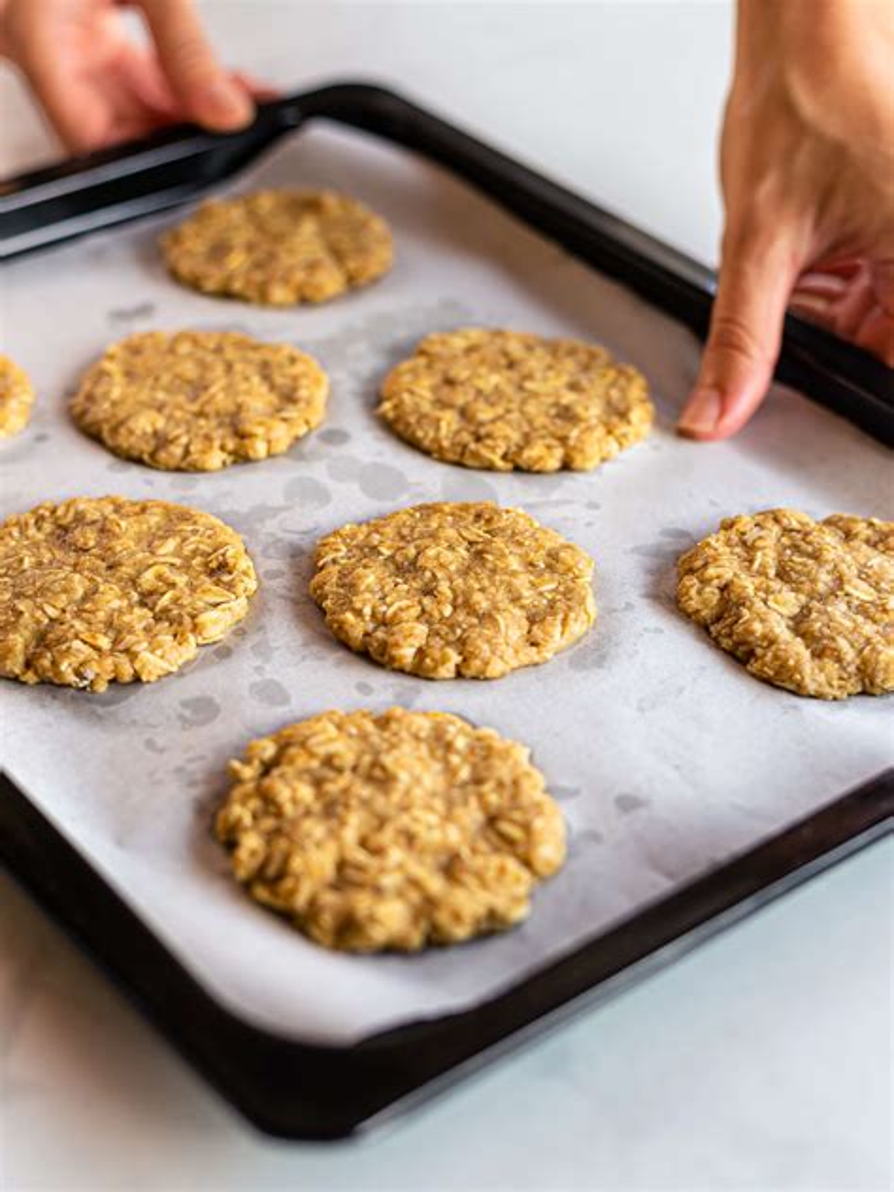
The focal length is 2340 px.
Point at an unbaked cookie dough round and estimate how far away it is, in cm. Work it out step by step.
Location: (389, 828)
Edges: (219, 817), (562, 840)
Size in the image = √((562 - 219)² + (840 - 817)²) = 344 px
True size ≈ 7.6 cm
Distance from the camera = focal length · true size / size in the image = 2340 · 7.6 / 344 = 51.7 cm
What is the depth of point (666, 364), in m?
0.68
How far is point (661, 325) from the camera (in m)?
0.69
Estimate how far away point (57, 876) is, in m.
0.51
